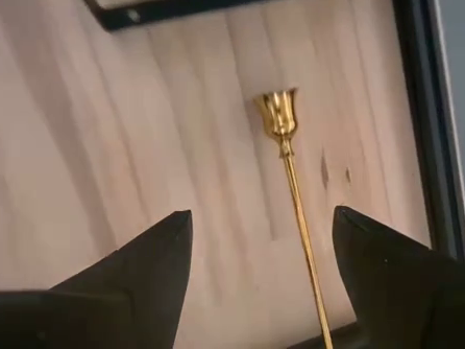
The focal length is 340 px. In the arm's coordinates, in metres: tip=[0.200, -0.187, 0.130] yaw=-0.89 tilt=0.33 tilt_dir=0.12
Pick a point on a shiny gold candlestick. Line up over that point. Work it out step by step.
Shiny gold candlestick: pixel (291, 182)
Going straight down, the gripper lands at: (212, 173)
Gap right in the image: about 0.061 m
Gap up in the image: about -0.008 m
Image right, in the arm's axes = (cos(yaw), sin(yaw)) = (cos(-0.89), sin(-0.89)) = (0.629, -0.777)
Image up, in the arm's axes = (-sin(yaw), cos(yaw)) = (0.777, 0.629)
Move = gap right * image right + gap up * image up = 0.061 * (0.629, -0.777) + (-0.008) * (0.777, 0.629) = (0.032, -0.052) m
New position = tip + move = (0.200, -0.187) + (0.032, -0.052) = (0.232, -0.239) m
Length of the move = sqrt(0.032^2 + (-0.052)^2) = 0.061 m
Already lined up (within 0.02 m)? 0.061 >= 0.02, so no
